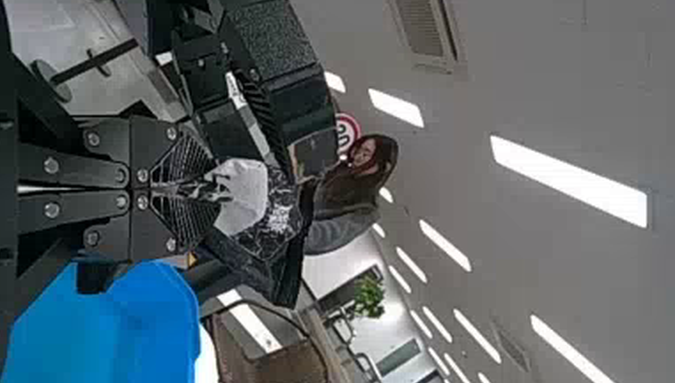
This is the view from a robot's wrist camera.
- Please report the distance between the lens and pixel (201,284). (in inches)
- About 55.6 inches
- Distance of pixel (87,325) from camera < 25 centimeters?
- No
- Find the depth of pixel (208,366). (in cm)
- About 68.2 centimeters
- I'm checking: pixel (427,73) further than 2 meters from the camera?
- Yes
